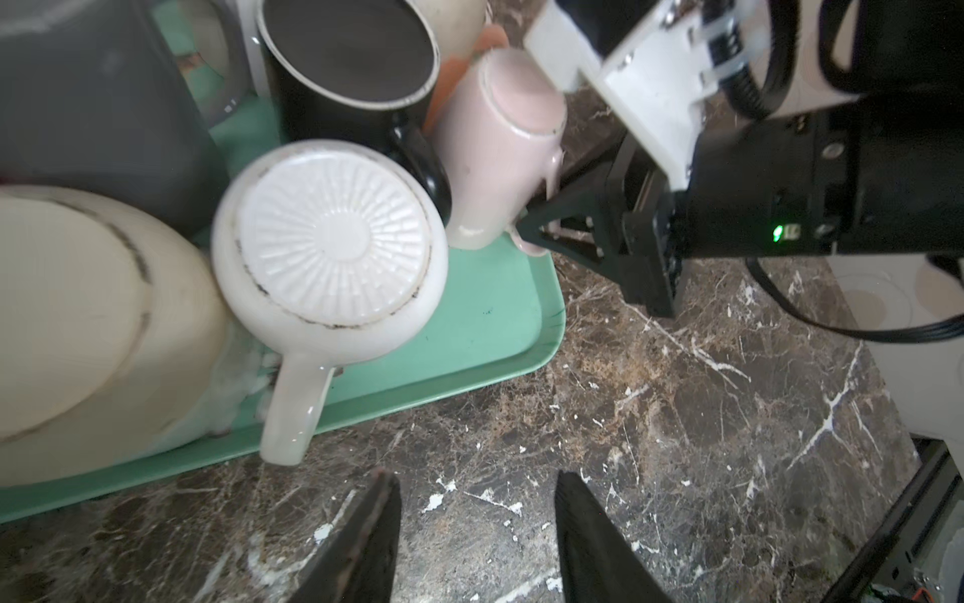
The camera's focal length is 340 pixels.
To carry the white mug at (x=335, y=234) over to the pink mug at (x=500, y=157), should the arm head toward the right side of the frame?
yes
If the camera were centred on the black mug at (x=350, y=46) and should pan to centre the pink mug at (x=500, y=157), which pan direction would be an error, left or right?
left
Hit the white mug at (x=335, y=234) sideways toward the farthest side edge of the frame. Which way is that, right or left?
right
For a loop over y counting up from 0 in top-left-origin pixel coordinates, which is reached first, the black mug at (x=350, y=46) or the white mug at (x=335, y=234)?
the black mug
